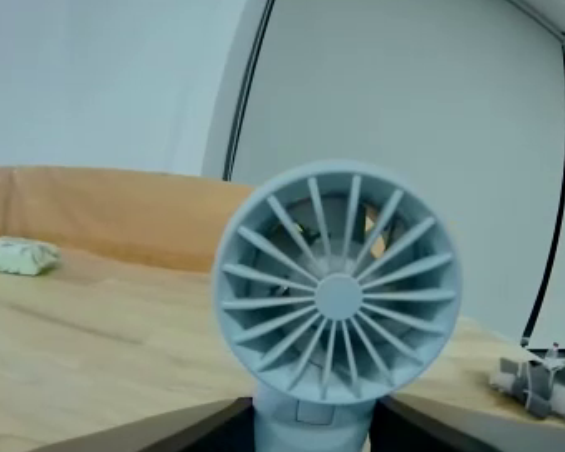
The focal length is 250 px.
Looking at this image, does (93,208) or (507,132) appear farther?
(507,132)

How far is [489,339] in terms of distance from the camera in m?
0.463

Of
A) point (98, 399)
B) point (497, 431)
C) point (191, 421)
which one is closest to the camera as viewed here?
point (497, 431)

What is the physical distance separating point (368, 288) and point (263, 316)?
0.104 feet

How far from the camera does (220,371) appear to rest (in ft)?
0.841

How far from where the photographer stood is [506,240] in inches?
38.50

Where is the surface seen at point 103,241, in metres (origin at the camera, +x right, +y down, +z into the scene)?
(-0.555, 0.030, 0.708)

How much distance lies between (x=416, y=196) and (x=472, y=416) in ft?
0.221

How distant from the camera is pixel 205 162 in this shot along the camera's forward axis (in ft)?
2.551

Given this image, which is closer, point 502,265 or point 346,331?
point 346,331

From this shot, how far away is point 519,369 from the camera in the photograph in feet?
0.771

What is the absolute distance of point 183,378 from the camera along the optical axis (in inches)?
9.16

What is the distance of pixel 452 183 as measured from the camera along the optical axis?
3.223 feet

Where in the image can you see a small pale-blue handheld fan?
(336,293)

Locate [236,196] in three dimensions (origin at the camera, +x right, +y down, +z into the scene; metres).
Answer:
(-0.129, -0.084, 0.720)

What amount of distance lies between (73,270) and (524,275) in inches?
72.79

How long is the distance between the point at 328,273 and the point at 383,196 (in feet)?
0.086

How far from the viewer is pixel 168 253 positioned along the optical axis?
70.8cm
